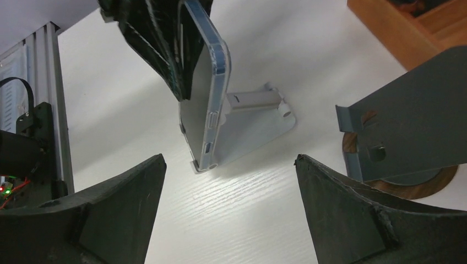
The phone at (206, 69) — depth?
=> 14.6 centimeters
Identify whether the phone at (206, 69) is left or right of the gripper in the image.
=> left
